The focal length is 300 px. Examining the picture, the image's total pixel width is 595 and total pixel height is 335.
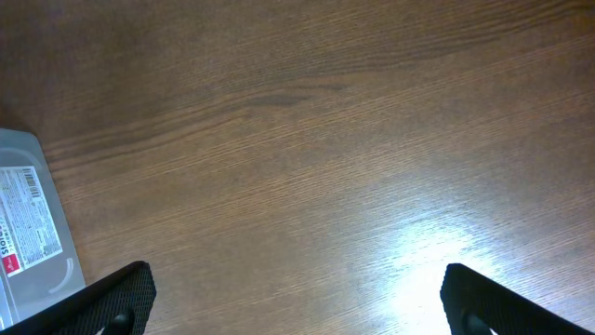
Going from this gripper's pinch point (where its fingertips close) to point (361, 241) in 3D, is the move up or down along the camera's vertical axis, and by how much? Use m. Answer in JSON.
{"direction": "down", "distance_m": 0.042}

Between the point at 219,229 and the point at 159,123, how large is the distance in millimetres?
120

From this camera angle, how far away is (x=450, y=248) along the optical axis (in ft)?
1.04

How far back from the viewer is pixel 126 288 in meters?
0.08

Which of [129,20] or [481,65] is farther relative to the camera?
[481,65]

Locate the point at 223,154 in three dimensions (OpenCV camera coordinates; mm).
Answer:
(-70, -12, 299)

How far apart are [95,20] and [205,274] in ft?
0.88

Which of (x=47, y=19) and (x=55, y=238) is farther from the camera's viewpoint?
(x=47, y=19)

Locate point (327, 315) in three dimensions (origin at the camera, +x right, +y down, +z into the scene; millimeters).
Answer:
(34, 155, 312)

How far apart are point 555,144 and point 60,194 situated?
508 millimetres

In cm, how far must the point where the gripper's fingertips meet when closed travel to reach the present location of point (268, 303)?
23.9

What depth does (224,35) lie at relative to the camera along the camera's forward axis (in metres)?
0.29

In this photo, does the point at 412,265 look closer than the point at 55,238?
No

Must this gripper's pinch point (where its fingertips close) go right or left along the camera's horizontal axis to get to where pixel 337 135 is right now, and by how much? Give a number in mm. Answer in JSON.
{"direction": "right", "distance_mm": 43}

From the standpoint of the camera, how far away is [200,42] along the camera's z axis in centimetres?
29.3

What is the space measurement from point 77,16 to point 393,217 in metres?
0.37

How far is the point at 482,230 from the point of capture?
0.32 m

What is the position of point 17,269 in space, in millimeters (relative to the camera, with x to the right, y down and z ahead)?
(-201, 74, 216)

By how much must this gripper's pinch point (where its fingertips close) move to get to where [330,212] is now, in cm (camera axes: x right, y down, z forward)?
(3.6, 1.2, 21.2)

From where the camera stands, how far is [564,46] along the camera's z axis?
0.31 m

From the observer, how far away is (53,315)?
6.1 cm

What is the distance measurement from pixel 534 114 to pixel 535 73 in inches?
1.71

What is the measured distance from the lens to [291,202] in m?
0.30

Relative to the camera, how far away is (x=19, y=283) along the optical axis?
0.711ft

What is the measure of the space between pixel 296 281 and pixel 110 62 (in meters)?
0.28
